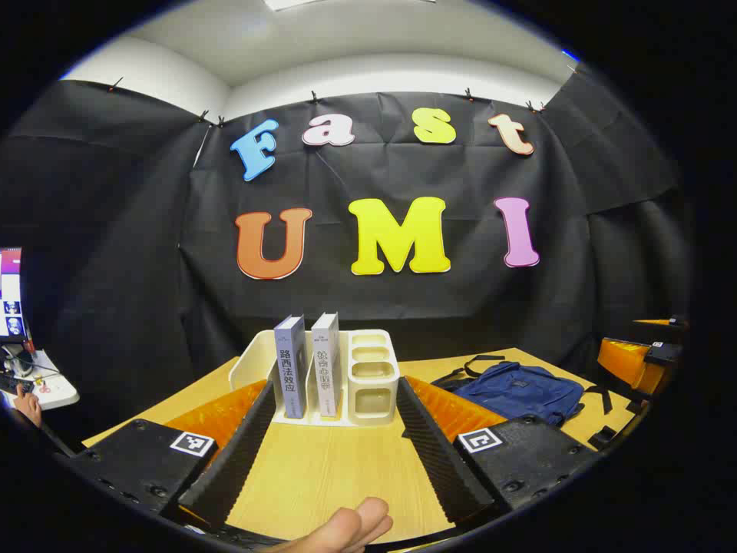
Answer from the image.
* **the point at (x=298, y=220) depth (from camera):** 81.9 centimeters
* **the point at (x=520, y=264) depth (from camera):** 74.3 centimeters
* **the point at (x=305, y=438) depth (from camera):** 34.3 centimeters
